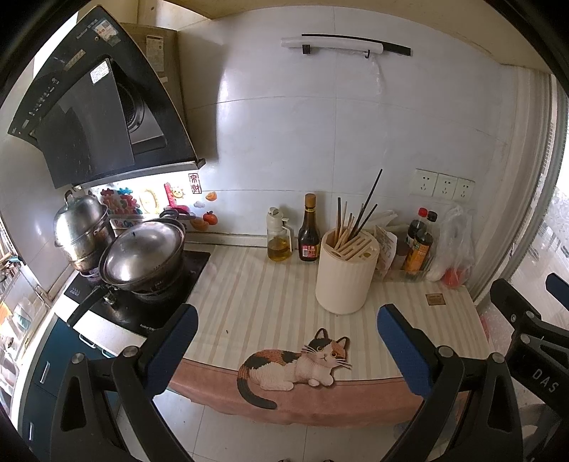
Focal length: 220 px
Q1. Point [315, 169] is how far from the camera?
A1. The camera is 62.2 cm from point [315, 169].

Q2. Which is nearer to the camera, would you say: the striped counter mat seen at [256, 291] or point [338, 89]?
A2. Pretty sure it's point [338, 89].

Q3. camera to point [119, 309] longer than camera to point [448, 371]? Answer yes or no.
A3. Yes

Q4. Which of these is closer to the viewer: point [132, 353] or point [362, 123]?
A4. Looks like point [132, 353].

